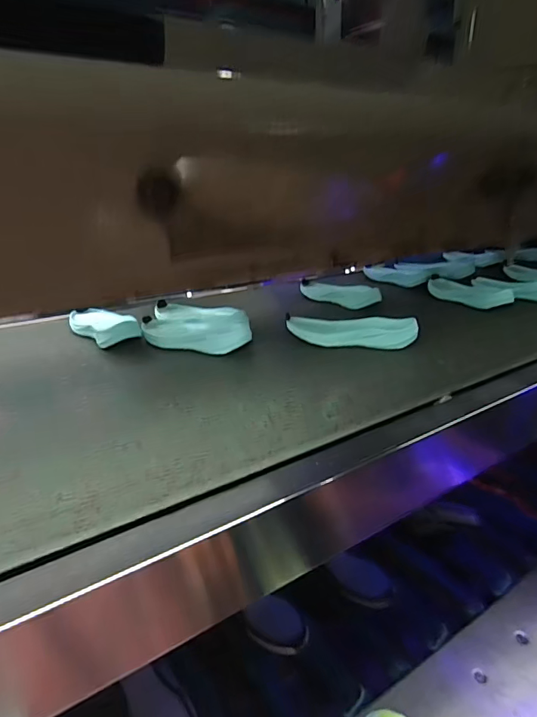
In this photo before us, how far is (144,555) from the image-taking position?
0.338 metres

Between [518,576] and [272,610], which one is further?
[518,576]

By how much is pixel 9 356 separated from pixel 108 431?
36.3 centimetres

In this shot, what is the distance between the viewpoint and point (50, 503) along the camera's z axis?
0.399 m

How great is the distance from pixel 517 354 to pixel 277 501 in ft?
1.619

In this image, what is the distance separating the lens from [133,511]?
0.392 meters

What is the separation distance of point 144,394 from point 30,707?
42.7 centimetres

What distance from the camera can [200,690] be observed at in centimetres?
66.6

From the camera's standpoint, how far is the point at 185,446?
0.486 meters

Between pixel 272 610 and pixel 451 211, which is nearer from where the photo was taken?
pixel 451 211

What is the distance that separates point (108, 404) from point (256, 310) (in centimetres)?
59.2

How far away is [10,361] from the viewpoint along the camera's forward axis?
2.446ft

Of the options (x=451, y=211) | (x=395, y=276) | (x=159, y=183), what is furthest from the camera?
(x=395, y=276)

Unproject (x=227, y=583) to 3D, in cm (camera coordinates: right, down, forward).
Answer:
(-5.8, 31.5, 63.6)

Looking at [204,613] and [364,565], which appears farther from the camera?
[364,565]

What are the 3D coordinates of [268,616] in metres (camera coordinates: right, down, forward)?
(0.000, 0.396, 0.698)

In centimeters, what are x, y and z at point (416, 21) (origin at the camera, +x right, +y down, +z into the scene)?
(33.1, -75.4, 101.5)

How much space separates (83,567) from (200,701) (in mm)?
483

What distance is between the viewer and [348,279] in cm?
135.8

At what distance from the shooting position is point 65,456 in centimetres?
46.9

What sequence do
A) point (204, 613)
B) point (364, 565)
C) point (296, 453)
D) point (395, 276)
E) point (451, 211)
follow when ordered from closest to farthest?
point (451, 211)
point (296, 453)
point (204, 613)
point (364, 565)
point (395, 276)

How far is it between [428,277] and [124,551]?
105.0cm

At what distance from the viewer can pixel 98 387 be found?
634mm
